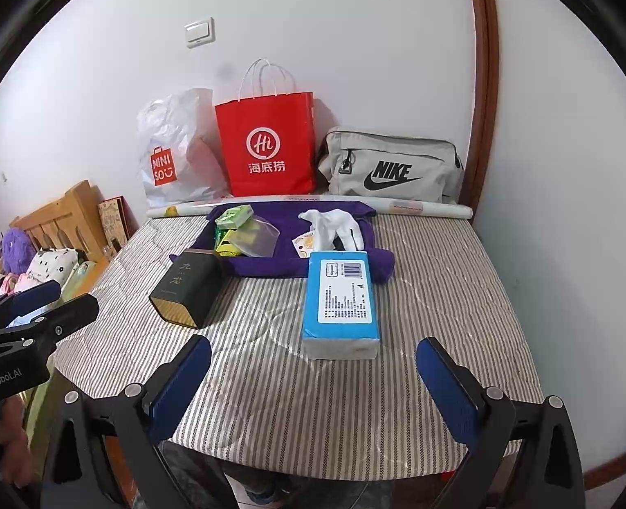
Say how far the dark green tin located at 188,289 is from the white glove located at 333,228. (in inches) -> around 10.5 in
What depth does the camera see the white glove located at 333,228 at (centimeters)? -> around 45.2 cm
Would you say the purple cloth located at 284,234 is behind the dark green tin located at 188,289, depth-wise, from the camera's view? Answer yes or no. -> yes
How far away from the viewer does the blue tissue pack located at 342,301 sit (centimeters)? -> around 30.7 cm
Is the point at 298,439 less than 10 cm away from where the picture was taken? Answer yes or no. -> no
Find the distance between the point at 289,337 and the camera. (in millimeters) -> around 335 mm
